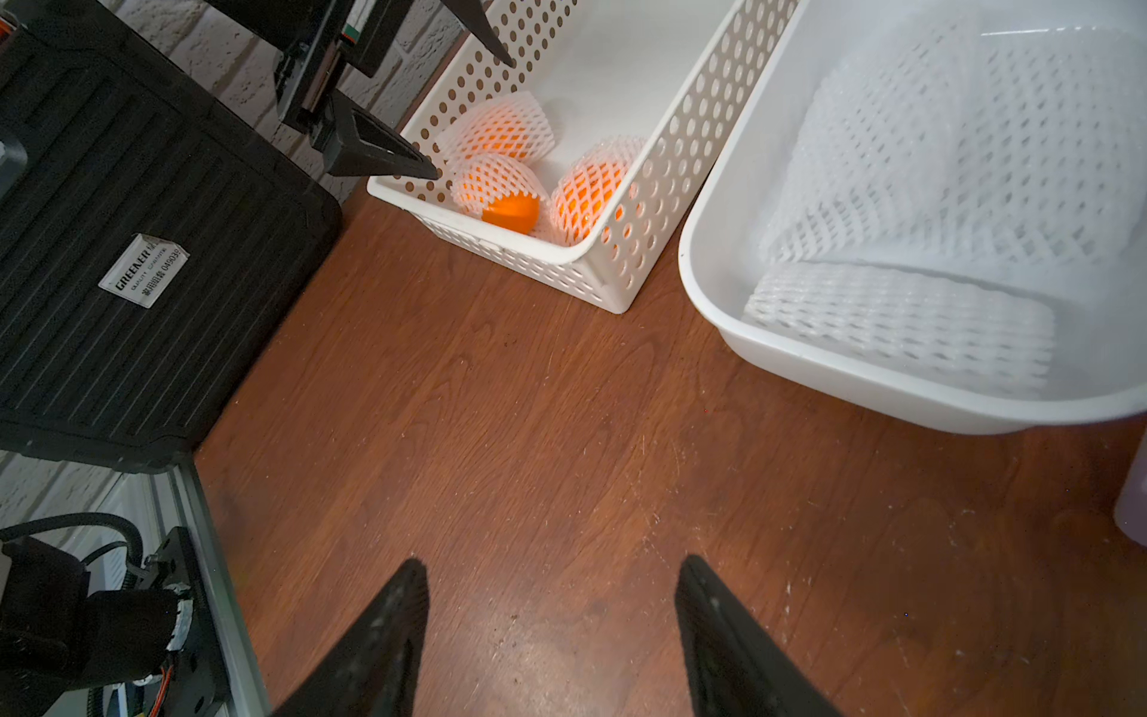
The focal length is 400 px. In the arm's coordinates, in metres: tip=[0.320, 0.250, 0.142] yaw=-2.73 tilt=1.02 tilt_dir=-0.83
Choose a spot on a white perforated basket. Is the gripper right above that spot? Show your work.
White perforated basket: at (647, 68)
Going straight down, the gripper lands at: (679, 578)
Gap right in the picture ≈ 0.021 m, after correcting for the viewing angle (in raw pixels, the point is left of the landing spot)
Gap up in the picture ≈ 0.367 m
Picture right, in the arm's axes = (cos(yaw), sin(yaw)) = (cos(-2.73), sin(-2.73)) = (-0.916, -0.400)
Picture up, in the arm's axes = (-sin(yaw), cos(yaw)) = (0.400, -0.916)
Move = gap right × picture right + gap up × picture up = 0.021 × (-0.916, -0.400) + 0.367 × (0.400, -0.916) = (0.128, -0.345) m
Target = tip + move = (0.320, 0.250) + (0.128, -0.345) = (0.448, -0.095) m
Distance to move = √(0.128² + (-0.345)²) = 0.368 m
Lined up (within 0.02 m)? 0.368 ≥ 0.02, so no
